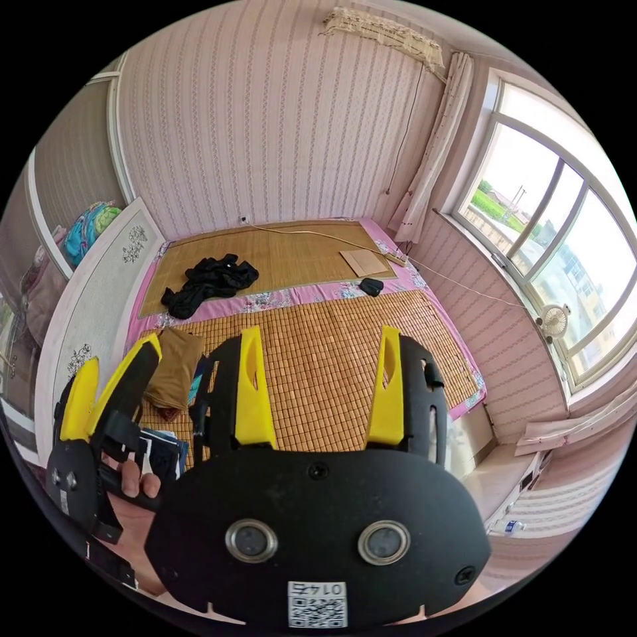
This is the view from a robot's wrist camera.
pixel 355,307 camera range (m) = 1.03
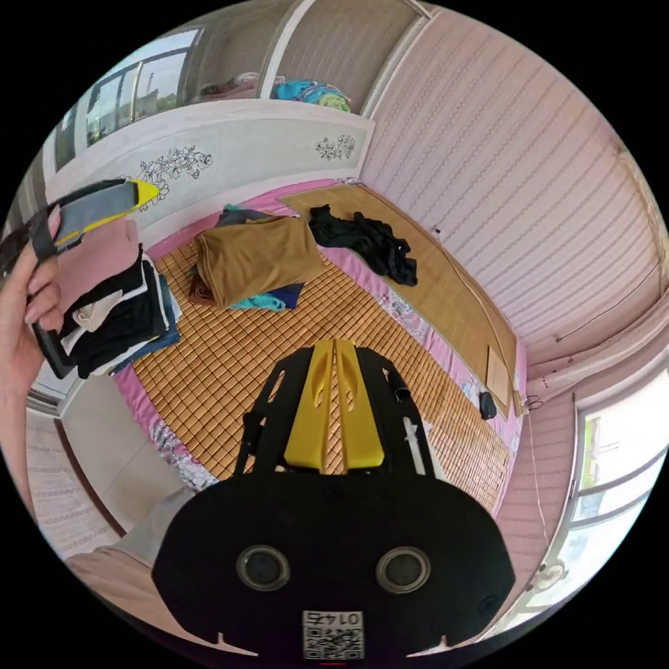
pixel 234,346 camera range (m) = 0.51
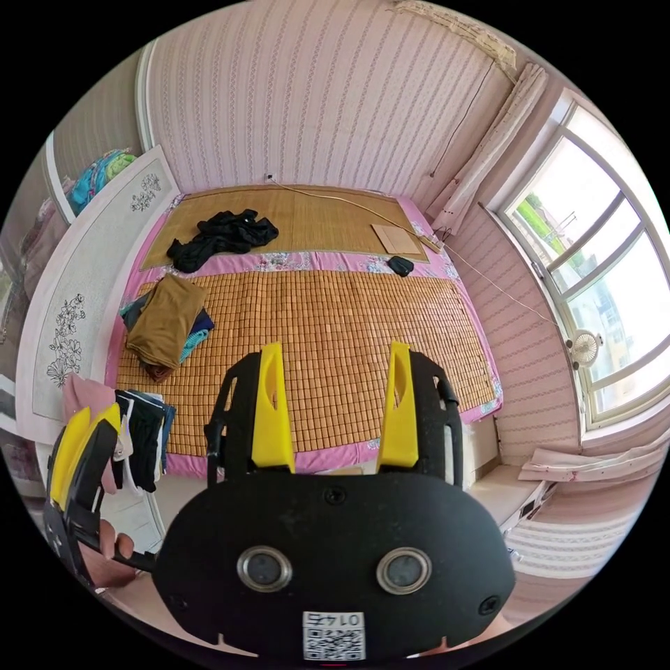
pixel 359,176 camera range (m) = 1.24
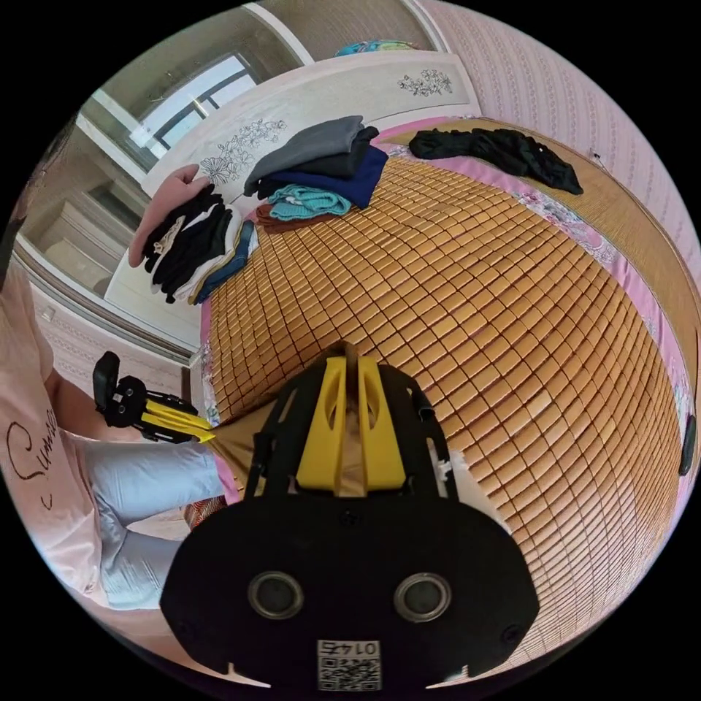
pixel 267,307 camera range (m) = 0.42
